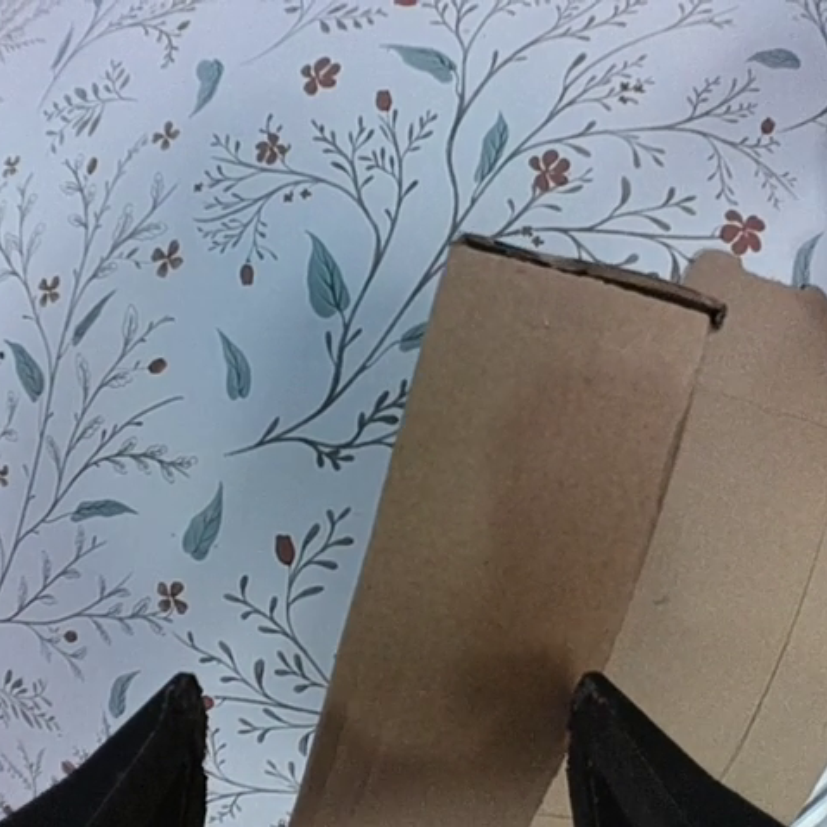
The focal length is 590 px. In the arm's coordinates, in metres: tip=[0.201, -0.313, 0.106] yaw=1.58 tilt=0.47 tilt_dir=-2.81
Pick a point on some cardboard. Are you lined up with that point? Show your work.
Cardboard: at (631, 492)
Where the gripper would land: (396, 686)
Offset right in the picture ≈ 0.041 m
Offset up in the picture ≈ 0.038 m
Picture right, in the arm's axes = (cos(yaw), sin(yaw)) = (cos(1.58), sin(1.58)) = (-0.009, 1.000)
Picture up, in the arm's axes = (-sin(yaw), cos(yaw)) = (-1.000, -0.009)
Move = offset right × picture right + offset up × picture up = 0.041 × (-0.009, 1.000) + 0.038 × (-1.000, -0.009) = (-0.038, 0.041) m
New position = tip + move = (0.201, -0.313) + (-0.038, 0.041) = (0.163, -0.272) m
Length of the move = √((-0.038)² + 0.041²) = 0.056 m
Lined up (within 0.02 m)? 0.056 ≥ 0.02, so no
